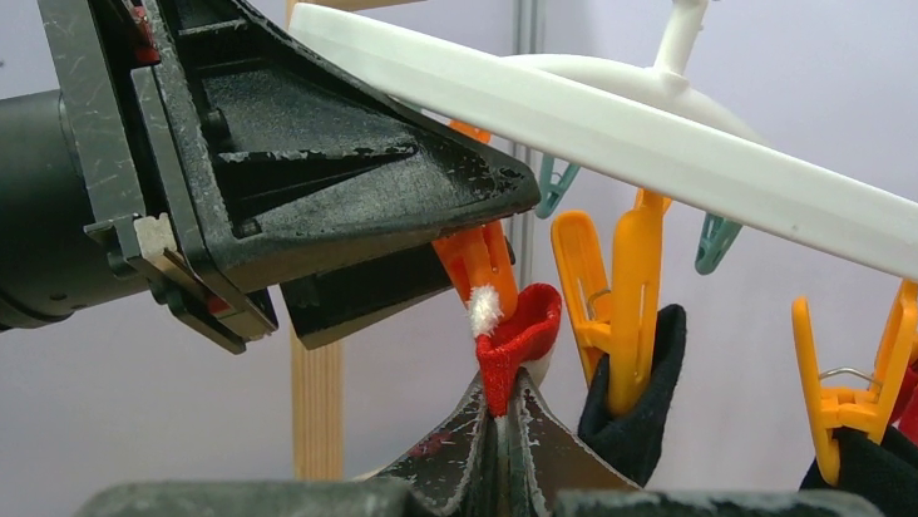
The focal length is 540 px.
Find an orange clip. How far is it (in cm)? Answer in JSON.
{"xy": [611, 313], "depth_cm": 14.8}
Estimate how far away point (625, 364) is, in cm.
14.6
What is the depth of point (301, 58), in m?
0.132
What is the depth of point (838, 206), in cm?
12.3
